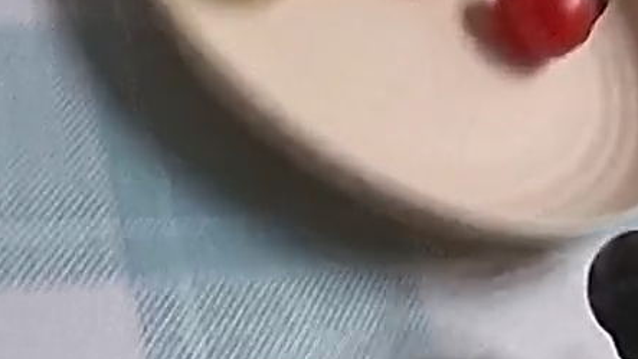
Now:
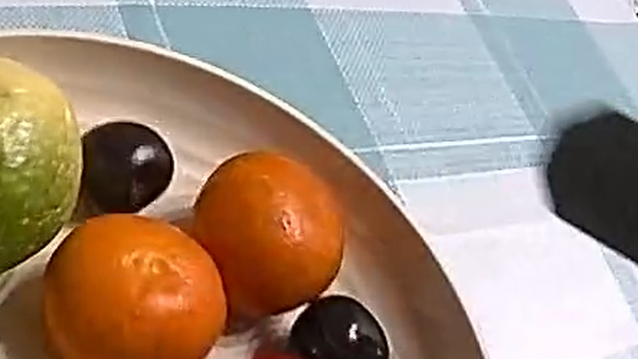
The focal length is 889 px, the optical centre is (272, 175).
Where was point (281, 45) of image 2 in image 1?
out of view
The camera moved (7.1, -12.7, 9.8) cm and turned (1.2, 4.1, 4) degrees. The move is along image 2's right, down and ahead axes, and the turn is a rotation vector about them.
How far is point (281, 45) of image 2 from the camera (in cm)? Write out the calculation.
In image 1: out of view, so can't triangulate
Depth ≈ 34.8 cm
